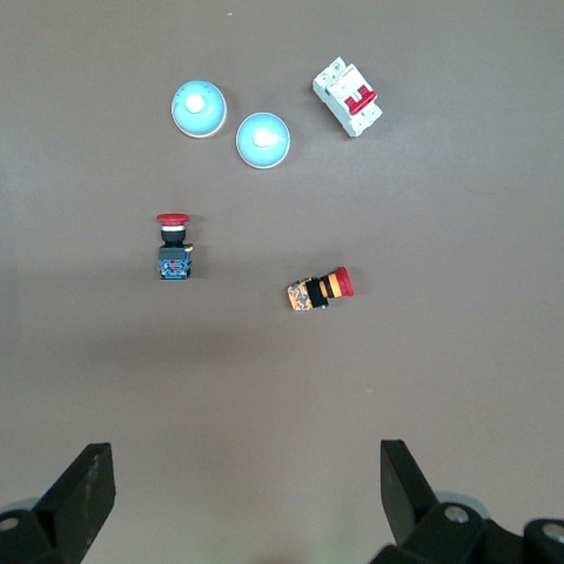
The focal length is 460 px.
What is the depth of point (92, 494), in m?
0.132
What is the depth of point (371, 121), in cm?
50.0
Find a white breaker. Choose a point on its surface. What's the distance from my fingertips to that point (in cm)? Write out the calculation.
Where the fingertips would meet: pixel (246, 449), depth ≈ 16.4 cm
White breaker: pixel (340, 85), depth ≈ 47.2 cm
Ahead = object depth - fingertip depth = 47.2 - 16.4 = 30.8 cm
Right of the fingertips ≈ 7.7 cm
Down from the fingertips ≈ -26.7 cm
Total distance = √(ahead² + right² + down²) = √(30.8² + 7.7² + (-26.7)²) = 41.5 cm
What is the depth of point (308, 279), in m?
0.567
